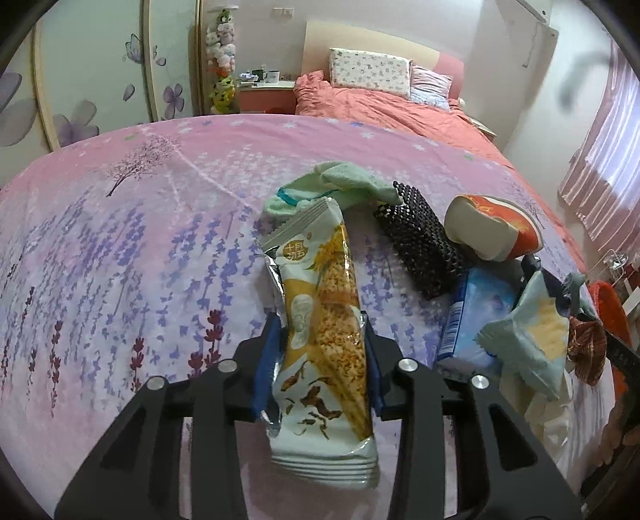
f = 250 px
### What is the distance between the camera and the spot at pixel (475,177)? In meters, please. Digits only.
0.291

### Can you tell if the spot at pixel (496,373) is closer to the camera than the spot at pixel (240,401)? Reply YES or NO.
NO.

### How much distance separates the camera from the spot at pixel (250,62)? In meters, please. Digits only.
1.462

